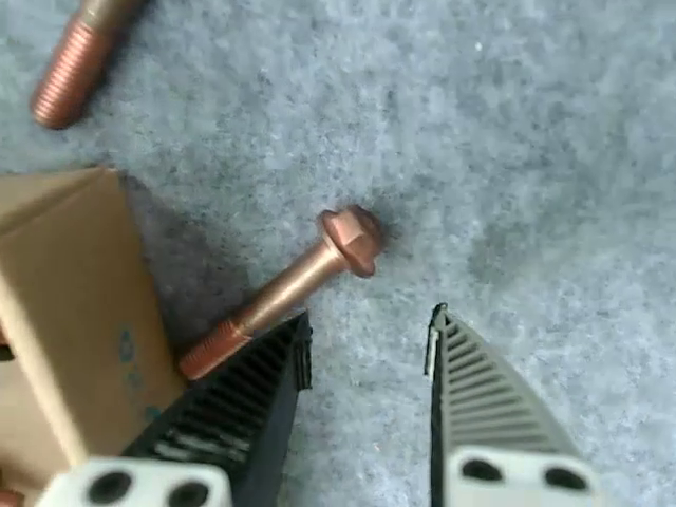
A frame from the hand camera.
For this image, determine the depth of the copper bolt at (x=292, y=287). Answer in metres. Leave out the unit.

0.129

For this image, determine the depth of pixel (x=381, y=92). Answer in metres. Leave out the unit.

0.114

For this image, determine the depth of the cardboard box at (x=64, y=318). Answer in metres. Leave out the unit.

0.095

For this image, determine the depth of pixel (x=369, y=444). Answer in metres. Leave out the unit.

0.165

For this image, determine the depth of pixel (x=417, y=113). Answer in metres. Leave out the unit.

0.117

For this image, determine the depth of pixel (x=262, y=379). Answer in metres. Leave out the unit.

0.105

